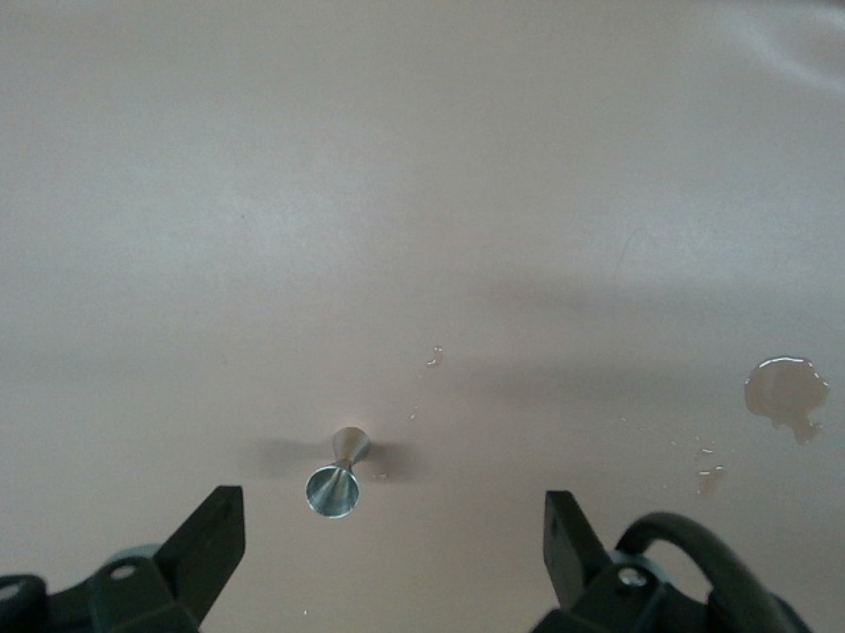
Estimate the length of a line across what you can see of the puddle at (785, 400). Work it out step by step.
Physical span ≈ 7.8 cm
Edges: (771, 422), (810, 363)
Span in the image = √((810 − 771)² + (422 − 363)²) = 71 px
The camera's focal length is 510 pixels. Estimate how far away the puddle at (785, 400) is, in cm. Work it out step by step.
Distance from the camera = focal length × physical span ÷ span in the image = 510 × 7.8 ÷ 71 = 56.0 cm
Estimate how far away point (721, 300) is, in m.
0.55
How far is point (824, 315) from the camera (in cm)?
55.4
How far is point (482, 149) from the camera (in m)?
0.53
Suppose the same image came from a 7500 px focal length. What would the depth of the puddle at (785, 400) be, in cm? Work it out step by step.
Distance from the camera = focal length × physical span ÷ span in the image = 7500 × 7.8 ÷ 71 = 823.9 cm
